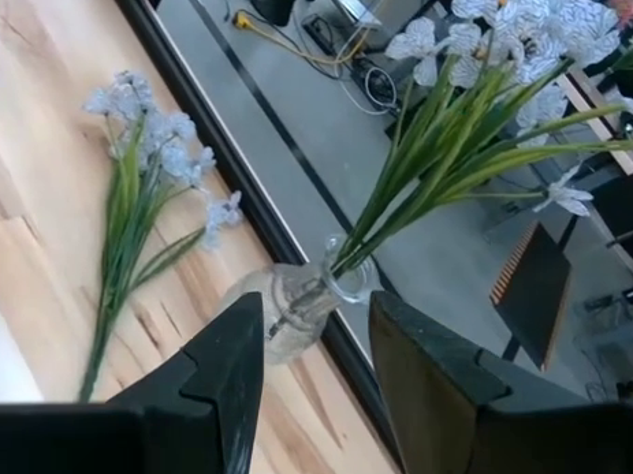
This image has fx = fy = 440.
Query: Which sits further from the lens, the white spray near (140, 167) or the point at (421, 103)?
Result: The white spray near (140, 167)
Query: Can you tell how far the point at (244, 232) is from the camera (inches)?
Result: 16in
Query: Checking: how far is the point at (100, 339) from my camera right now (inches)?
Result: 11in
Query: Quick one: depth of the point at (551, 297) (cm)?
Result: 305cm
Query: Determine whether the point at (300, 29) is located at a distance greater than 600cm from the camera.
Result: Nope
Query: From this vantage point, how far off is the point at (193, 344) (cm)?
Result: 7cm
